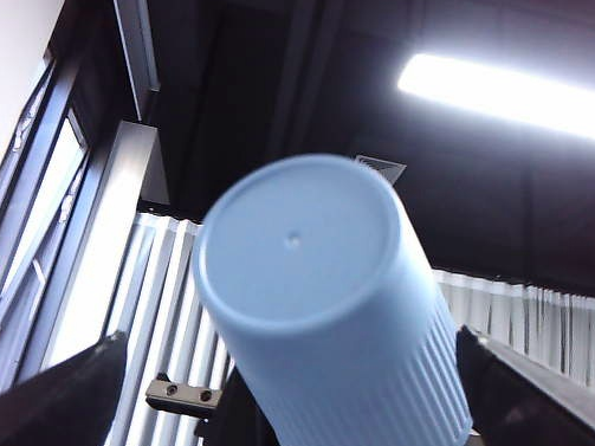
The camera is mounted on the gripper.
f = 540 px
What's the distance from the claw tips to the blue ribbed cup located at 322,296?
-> 1.4 centimetres.
